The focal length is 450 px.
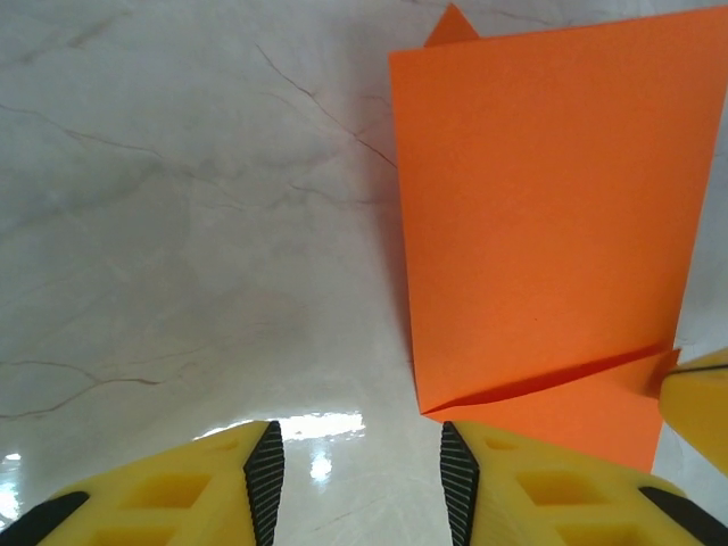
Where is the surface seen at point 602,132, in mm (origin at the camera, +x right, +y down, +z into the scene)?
(66, -39, 120)

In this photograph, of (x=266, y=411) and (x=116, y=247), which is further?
(x=266, y=411)

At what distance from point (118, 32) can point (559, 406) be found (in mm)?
161

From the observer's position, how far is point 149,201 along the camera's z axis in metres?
0.094

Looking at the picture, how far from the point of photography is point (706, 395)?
131 millimetres

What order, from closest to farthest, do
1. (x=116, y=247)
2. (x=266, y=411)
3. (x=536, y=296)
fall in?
(x=116, y=247)
(x=266, y=411)
(x=536, y=296)

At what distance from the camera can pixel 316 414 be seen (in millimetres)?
119

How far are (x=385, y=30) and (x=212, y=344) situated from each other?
0.089 m

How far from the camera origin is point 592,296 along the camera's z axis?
0.138m

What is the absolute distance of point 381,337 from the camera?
0.412ft

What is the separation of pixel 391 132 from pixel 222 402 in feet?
0.265

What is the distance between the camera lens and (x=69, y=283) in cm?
8.9

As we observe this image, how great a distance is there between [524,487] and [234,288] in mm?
72

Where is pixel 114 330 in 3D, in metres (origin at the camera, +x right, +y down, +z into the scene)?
(-0.052, 0.012, 0.094)

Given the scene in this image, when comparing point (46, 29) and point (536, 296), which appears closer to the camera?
point (46, 29)

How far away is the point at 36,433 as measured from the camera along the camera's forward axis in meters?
0.090

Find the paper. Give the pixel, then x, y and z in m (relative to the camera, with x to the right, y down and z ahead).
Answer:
[546, 205], at (0.053, -0.019, 0.124)

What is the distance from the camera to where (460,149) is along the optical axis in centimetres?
11.3
